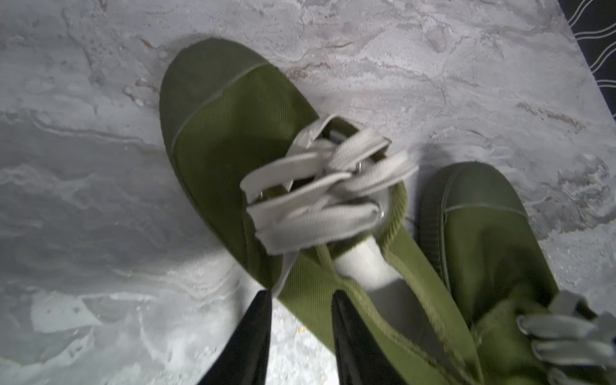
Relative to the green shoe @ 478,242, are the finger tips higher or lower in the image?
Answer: lower
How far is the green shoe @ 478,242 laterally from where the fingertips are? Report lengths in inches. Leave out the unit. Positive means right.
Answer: 5.0
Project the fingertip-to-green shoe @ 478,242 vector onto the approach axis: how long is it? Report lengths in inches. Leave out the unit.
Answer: 2.3
